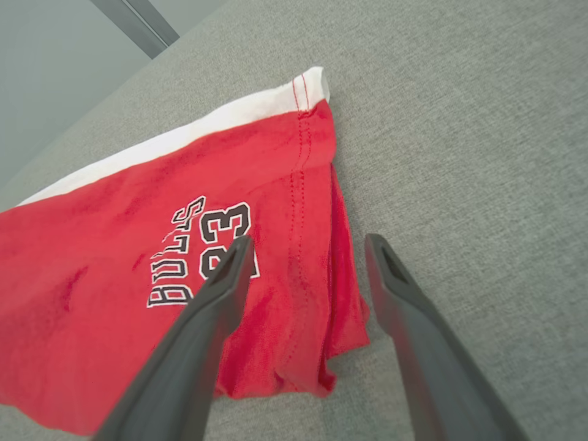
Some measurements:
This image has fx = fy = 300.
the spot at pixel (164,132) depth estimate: 21cm
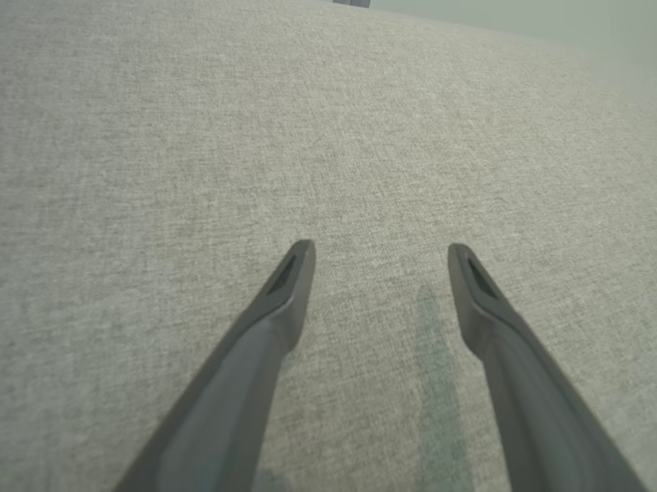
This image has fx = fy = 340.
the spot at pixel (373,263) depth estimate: 11cm
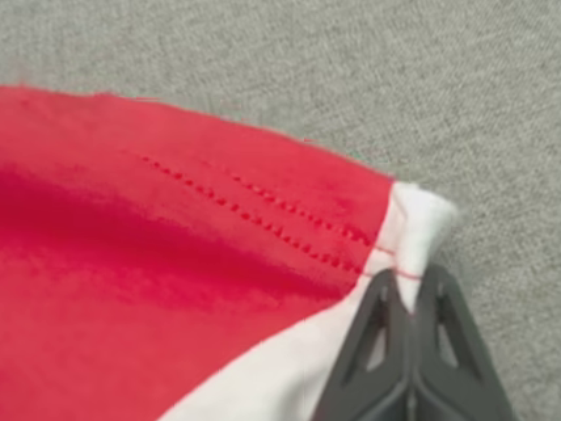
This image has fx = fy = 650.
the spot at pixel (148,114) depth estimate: 13cm
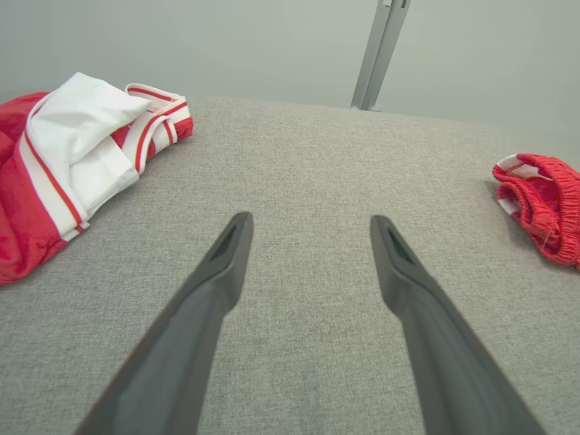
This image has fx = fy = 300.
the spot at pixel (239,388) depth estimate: 15cm
